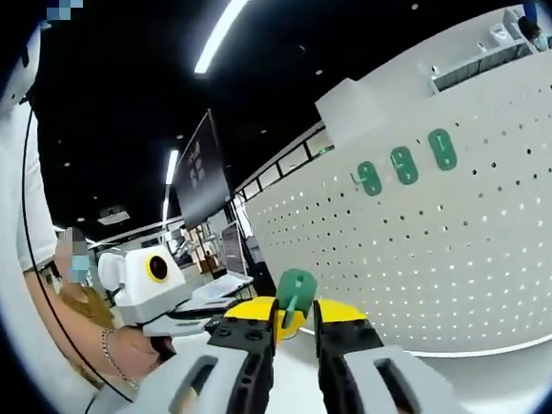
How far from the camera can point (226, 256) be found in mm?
1034

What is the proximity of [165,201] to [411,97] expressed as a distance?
5.351m

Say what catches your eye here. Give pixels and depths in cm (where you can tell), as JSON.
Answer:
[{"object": "board", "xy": [472, 257]}, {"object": "green plate", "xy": [296, 288], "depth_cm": 11.3}]

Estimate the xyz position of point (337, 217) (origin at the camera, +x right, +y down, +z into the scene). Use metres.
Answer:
(0.093, 0.015, 0.293)

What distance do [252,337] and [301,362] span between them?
0.397 metres

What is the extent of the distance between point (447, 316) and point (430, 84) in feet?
7.046

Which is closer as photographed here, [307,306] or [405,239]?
[307,306]

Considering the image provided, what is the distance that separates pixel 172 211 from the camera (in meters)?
5.022

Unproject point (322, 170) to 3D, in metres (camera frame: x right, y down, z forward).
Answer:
(0.069, -0.055, 0.292)

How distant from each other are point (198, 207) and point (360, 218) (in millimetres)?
759

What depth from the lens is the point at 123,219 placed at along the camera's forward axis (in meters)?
4.335

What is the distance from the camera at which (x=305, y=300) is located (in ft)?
0.361

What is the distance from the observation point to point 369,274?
0.269 meters

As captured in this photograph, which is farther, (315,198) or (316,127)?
(316,127)

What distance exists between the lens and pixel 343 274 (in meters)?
0.310

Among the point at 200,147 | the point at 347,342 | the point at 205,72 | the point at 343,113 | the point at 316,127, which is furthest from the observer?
the point at 316,127

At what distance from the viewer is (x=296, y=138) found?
4032 mm

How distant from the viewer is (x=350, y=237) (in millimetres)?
283
